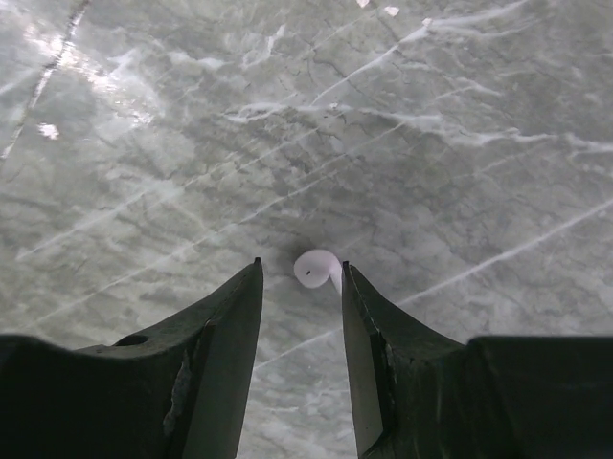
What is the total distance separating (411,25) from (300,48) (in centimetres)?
4.0

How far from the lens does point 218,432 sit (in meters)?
0.087

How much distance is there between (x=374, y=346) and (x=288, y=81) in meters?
0.101

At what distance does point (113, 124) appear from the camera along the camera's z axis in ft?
0.452

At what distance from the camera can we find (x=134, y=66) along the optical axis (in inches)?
5.12

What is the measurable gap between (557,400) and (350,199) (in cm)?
13.0

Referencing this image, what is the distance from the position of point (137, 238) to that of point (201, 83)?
0.070m

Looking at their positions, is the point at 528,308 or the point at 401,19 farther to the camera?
the point at 528,308

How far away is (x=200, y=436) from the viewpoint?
0.076 meters

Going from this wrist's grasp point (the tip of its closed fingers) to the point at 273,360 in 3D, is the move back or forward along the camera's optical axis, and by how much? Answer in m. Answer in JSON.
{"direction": "forward", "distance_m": 0.044}

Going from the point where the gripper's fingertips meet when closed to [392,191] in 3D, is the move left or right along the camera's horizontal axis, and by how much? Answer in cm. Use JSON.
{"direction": "right", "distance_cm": 3.8}

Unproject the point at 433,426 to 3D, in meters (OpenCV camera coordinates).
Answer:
(0.014, 0.024, 0.045)

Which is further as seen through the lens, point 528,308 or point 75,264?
point 528,308

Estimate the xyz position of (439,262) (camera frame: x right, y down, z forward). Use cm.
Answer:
(5.8, 1.6, 17.5)

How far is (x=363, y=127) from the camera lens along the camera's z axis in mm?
145

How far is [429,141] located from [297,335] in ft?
0.361

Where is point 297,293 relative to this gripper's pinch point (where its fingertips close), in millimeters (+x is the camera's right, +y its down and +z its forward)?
(-2, 12, 27)

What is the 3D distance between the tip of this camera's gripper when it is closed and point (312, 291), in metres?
0.030

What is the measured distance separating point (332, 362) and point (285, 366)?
25 millimetres

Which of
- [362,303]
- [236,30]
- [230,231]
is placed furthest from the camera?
[230,231]

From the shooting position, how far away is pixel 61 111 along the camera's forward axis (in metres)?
0.134

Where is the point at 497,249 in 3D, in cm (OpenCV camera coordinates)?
(8.5, 1.0, 17.4)

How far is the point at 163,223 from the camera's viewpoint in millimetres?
156

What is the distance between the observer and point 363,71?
0.447 feet

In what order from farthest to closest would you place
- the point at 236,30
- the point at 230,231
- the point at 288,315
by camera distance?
the point at 288,315 > the point at 230,231 > the point at 236,30

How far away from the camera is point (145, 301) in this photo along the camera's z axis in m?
0.172
